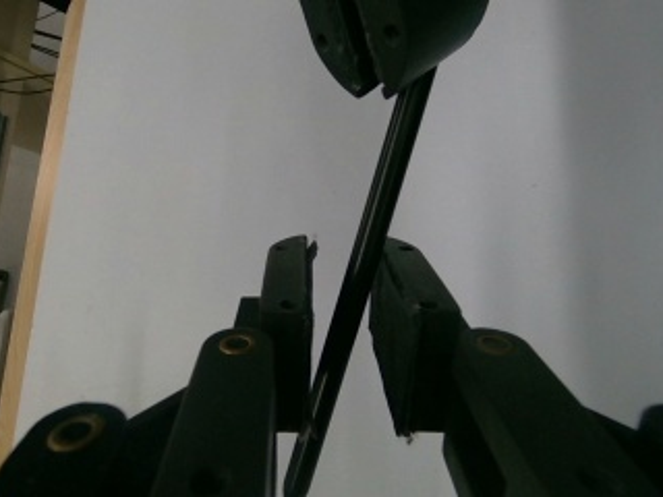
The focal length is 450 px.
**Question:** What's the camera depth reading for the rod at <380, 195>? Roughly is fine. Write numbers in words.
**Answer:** eight centimetres

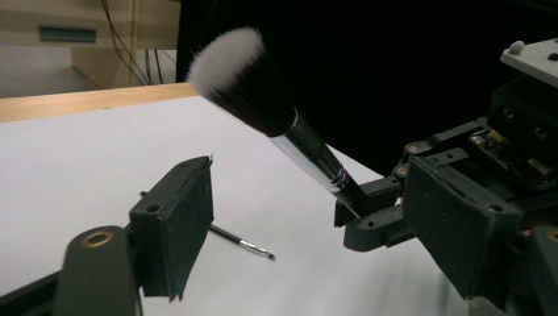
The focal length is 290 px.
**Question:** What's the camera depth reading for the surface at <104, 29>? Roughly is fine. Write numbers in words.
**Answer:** one hundred thirty-three centimetres

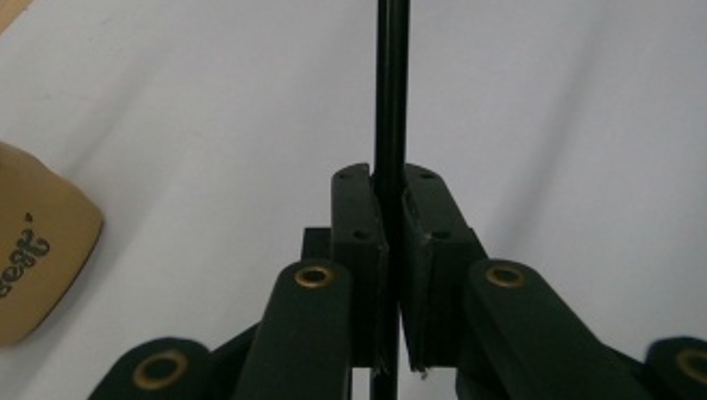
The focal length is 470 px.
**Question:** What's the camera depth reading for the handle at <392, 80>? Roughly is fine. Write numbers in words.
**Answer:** eight centimetres

